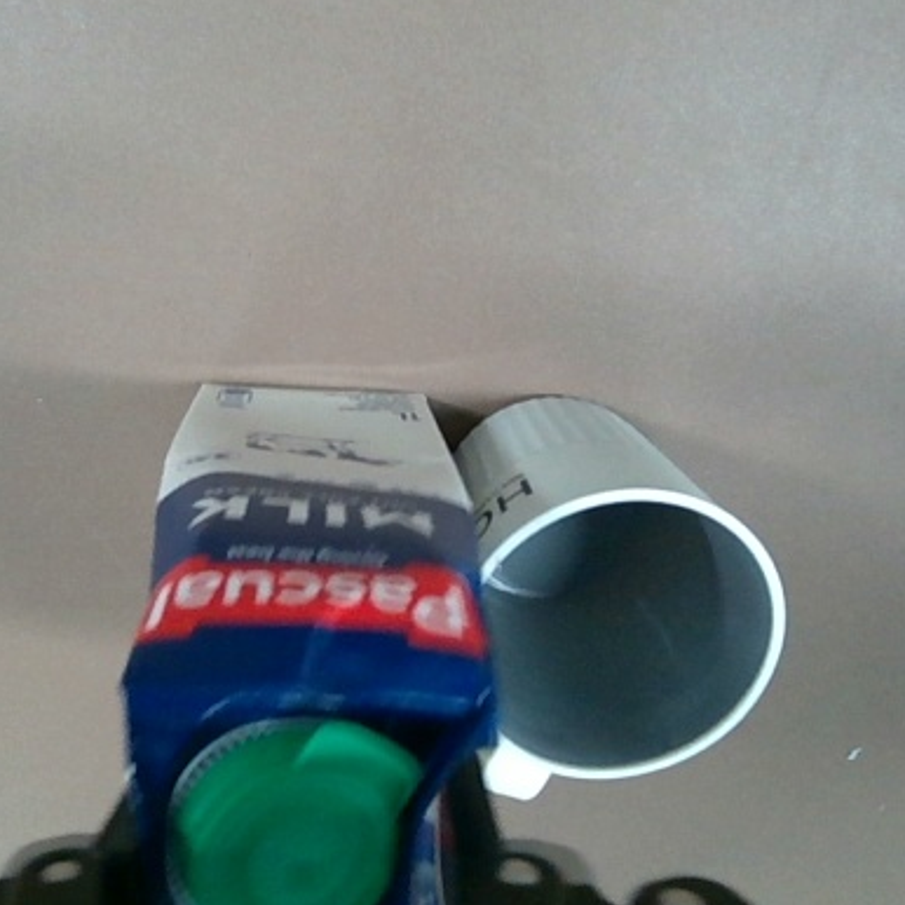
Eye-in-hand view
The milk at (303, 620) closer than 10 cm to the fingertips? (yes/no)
yes
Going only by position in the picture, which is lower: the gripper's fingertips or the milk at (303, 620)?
the gripper's fingertips
